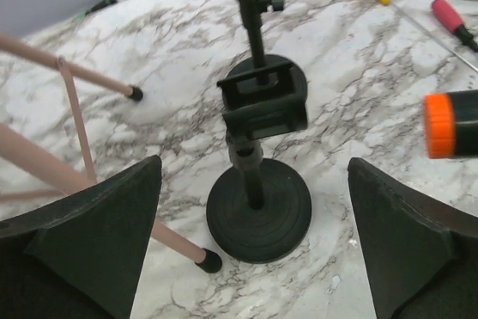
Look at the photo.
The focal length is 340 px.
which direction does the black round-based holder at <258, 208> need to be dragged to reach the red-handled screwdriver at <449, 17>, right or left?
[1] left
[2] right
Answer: [2] right
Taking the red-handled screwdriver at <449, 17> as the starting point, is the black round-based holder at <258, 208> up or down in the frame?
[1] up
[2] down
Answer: [2] down
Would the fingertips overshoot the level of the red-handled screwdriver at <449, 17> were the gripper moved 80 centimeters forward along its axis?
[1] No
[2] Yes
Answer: [2] Yes
